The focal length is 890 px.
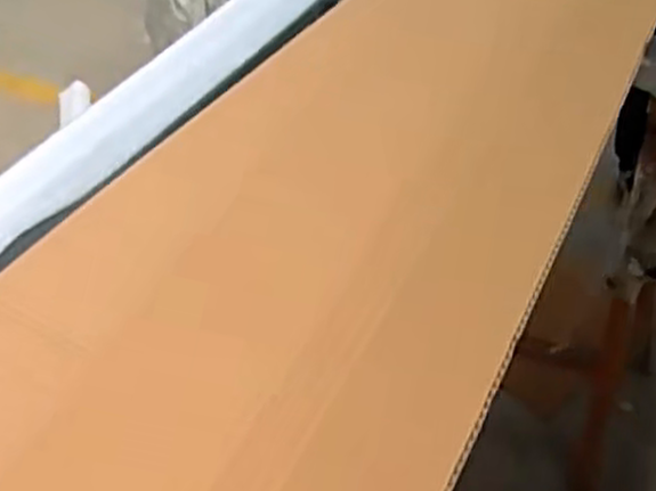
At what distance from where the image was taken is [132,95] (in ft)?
3.582

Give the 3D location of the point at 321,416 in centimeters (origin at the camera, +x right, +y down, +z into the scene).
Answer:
(-0.4, 11.6, 60.6)

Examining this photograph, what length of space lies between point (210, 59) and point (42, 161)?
267 millimetres

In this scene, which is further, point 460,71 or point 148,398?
point 460,71

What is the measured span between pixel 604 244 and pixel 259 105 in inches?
21.50

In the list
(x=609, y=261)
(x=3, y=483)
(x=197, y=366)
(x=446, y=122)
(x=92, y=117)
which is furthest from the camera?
(x=609, y=261)

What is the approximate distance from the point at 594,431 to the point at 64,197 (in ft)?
3.411

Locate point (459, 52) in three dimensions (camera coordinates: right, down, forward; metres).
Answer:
(0.158, -0.232, 1.060)

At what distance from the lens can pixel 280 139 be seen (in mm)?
979

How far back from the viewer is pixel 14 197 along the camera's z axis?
0.946 meters

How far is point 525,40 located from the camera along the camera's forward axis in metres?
1.053

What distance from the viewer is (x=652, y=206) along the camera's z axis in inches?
48.73

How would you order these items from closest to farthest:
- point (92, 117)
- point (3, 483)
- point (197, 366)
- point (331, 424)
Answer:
point (331, 424)
point (3, 483)
point (197, 366)
point (92, 117)

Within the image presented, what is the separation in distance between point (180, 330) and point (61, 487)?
0.164 metres

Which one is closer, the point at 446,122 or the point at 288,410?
the point at 288,410

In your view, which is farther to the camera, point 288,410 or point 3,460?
point 3,460

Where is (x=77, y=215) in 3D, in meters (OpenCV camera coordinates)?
(-0.255, -0.030, 0.923)

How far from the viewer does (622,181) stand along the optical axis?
1.226 metres

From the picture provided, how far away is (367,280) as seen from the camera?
0.743 m

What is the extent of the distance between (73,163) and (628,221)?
758mm

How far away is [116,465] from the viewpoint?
708 millimetres

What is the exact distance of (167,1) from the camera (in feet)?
4.849

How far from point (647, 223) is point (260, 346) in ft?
2.412
